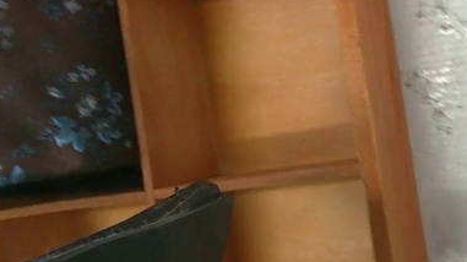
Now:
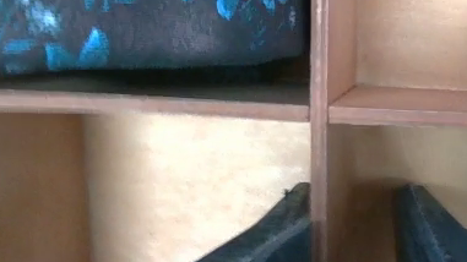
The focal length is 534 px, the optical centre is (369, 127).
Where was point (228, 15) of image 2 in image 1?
[81, 150]
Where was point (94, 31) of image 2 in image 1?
[16, 166]
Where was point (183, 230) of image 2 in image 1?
out of view
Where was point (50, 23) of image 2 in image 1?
out of view
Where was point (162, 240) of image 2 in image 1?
out of view
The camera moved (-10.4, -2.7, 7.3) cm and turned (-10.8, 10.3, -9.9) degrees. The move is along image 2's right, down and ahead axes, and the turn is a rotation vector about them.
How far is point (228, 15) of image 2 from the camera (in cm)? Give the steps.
Same point in image 1: (81, 150)
Lens distortion: small
With the camera's turn undone = (81, 150) rotated by (10.8, -10.3, 9.9) degrees = (-56, -21)
Shift in x = -56 - 228 = -284 px
Pixels from centre = -56 - 369 = -425 px
Depth = (focal length · move right - pixels from centre · move ahead) / shift = (534 · (-10.4) - (-425) · 7.3) / (-284) = (-5553.6 - (-3102.5)) / (-284) = -2451.1 / (-284) = 8.6 cm
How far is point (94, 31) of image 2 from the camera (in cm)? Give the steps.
Same point in image 1: (16, 166)
Lens distortion: too large to triangulate
Depth ≈ 7.2 cm
